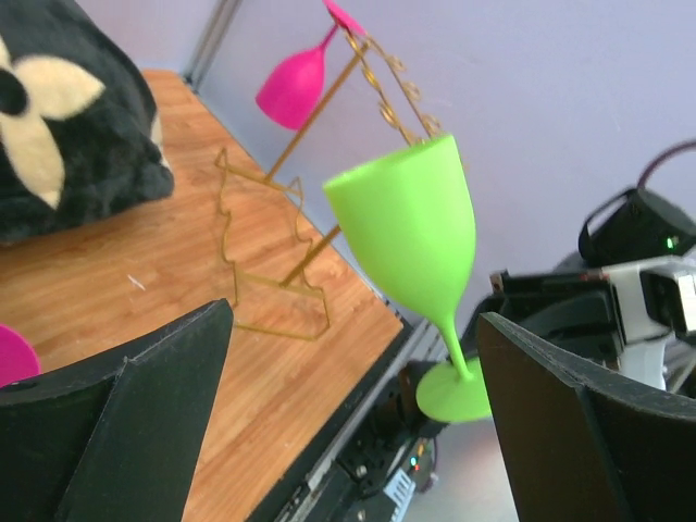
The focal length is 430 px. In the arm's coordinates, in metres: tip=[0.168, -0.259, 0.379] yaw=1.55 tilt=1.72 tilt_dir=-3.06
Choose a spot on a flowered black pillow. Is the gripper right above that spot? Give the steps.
Flowered black pillow: pixel (81, 133)
Going straight down, the gripper lands: below the image
Offset right in the image: about -0.181 m
Offset up in the image: about 0.253 m
Image right, in the arm's axes = (cos(yaw), sin(yaw)) = (cos(1.55), sin(1.55)) = (0.021, 1.000)
Image up, in the arm's axes = (-sin(yaw), cos(yaw)) = (-1.000, 0.021)
Move = offset right * image right + offset up * image up = -0.181 * (0.021, 1.000) + 0.253 * (-1.000, 0.021) = (-0.257, -0.176) m
Target = tip + move = (0.168, -0.259) + (-0.257, -0.176) = (-0.089, -0.435) m
Length of the move = sqrt((-0.257)^2 + (-0.176)^2) = 0.311 m
Lined up (within 0.02 m)? 0.311 >= 0.02, so no
